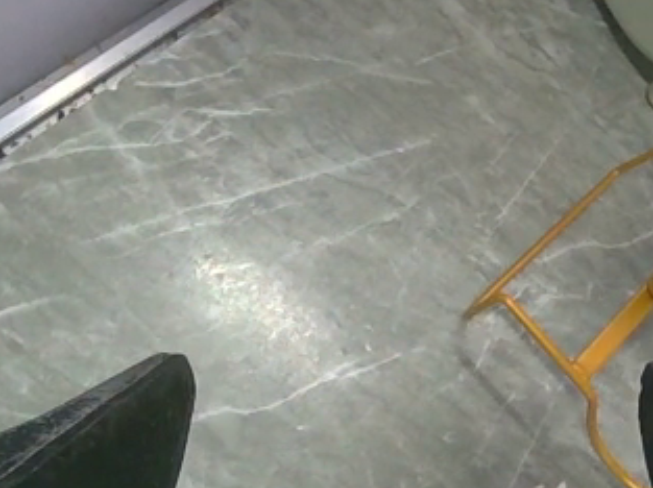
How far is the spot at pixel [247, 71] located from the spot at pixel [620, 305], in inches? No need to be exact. 10
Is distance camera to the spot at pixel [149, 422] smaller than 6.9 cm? no
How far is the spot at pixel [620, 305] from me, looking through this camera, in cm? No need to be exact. 46
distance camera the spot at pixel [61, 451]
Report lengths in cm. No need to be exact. 10
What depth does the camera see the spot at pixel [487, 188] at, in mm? 470
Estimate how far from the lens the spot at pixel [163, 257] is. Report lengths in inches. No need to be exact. 16
